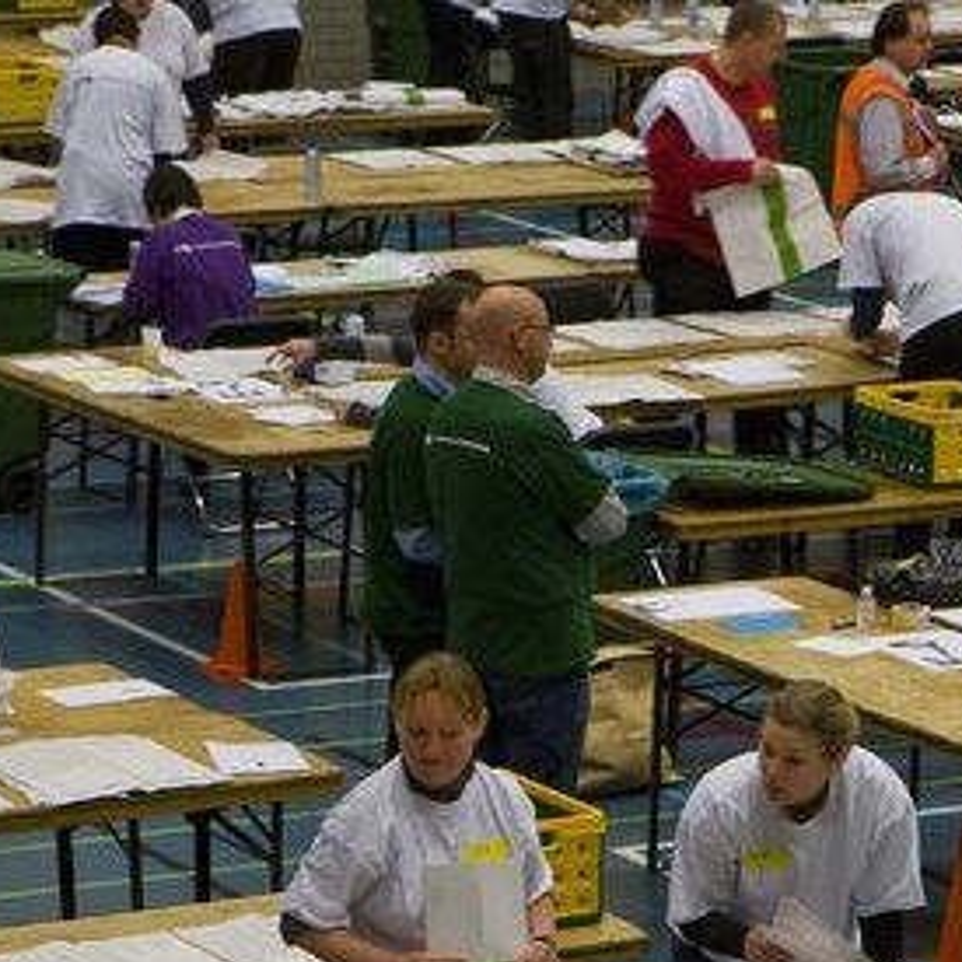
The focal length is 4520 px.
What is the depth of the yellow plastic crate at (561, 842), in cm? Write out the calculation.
Opposite edges: (529, 779), (570, 928)
Actual span ~ 38.1 cm
Span in the image = sqrt((570 - 529)**2 + (928 - 779)**2) = 155 px
Depth = focal length * actual span / span in the image = 4520 * 38.1 / 155 = 1111.0 cm
